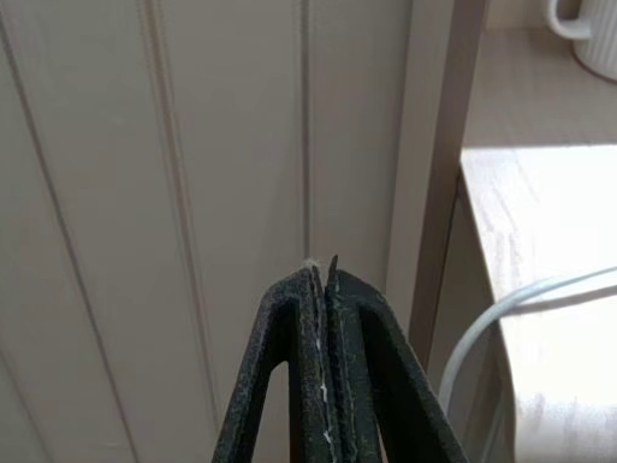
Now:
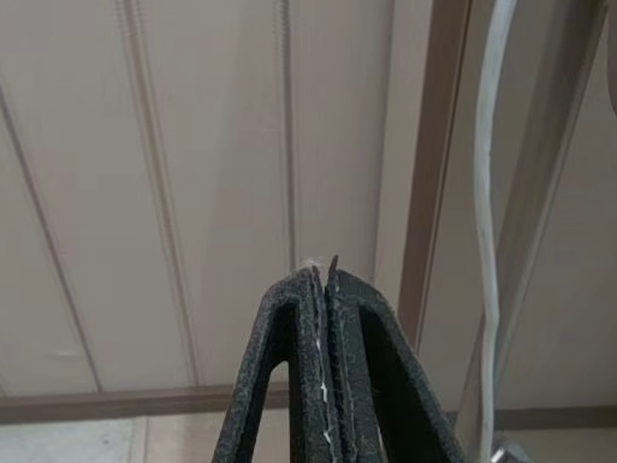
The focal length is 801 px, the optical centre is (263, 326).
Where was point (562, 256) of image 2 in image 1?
hidden
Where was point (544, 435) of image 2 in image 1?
out of view
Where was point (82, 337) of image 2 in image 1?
[127, 432]
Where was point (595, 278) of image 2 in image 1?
hidden
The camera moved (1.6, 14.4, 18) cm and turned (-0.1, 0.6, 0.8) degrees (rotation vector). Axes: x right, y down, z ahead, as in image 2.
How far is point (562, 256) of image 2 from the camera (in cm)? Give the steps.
Same point in image 1: hidden, so can't triangulate
Depth by eye: about 84.5 cm
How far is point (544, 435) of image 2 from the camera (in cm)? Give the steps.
Same point in image 1: out of view, so can't triangulate
Depth by eye: about 106.5 cm
